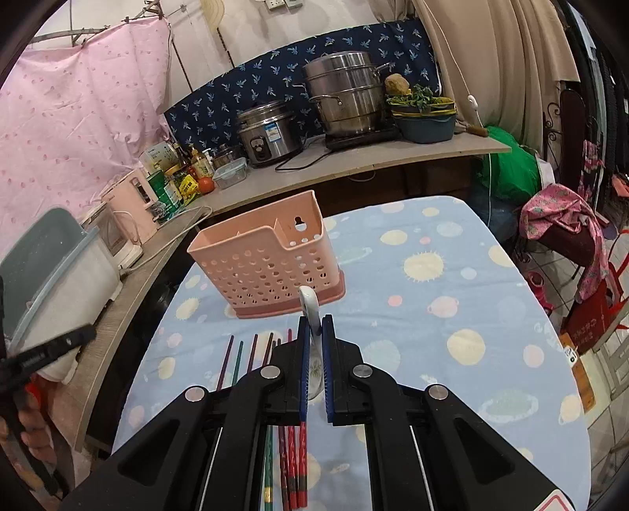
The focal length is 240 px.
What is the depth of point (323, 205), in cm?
82.5
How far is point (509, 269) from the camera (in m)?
0.27
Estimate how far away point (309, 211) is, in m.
0.33
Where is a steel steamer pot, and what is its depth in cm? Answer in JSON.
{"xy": [346, 94], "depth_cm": 67.2}
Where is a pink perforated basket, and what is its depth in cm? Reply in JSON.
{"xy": [271, 271], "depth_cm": 31.3}
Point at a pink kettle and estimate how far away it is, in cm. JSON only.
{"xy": [128, 201], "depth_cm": 62.5}
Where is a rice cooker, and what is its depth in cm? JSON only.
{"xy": [269, 132], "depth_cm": 84.6}
